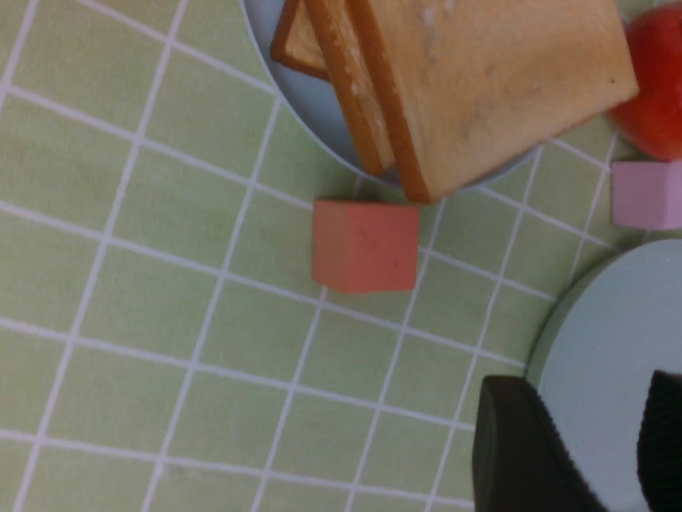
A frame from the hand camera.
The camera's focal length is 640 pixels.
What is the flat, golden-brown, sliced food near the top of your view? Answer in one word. Bread
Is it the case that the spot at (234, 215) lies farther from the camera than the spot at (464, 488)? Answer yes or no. No.
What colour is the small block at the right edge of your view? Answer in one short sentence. It is pinkish-purple.
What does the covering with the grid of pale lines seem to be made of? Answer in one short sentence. It seems to be made of fabric.
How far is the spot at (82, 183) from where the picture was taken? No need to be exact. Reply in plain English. That's 239 mm.
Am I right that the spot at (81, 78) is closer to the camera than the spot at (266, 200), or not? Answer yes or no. Yes.
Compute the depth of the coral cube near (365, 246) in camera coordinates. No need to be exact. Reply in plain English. Maybe 257 mm.
